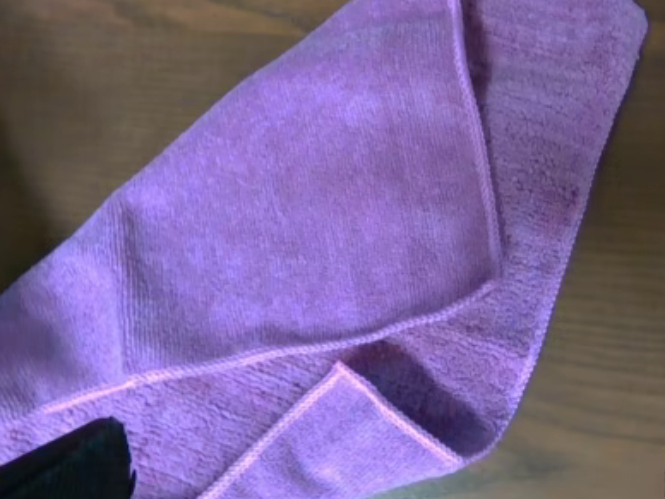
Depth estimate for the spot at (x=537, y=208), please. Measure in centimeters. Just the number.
22.8
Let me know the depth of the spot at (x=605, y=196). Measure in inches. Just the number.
9.1
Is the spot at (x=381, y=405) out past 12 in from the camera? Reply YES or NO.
NO
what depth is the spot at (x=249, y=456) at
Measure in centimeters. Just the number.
23.3
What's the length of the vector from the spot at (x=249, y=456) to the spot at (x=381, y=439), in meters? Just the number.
0.058
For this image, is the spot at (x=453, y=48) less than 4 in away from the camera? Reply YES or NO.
NO
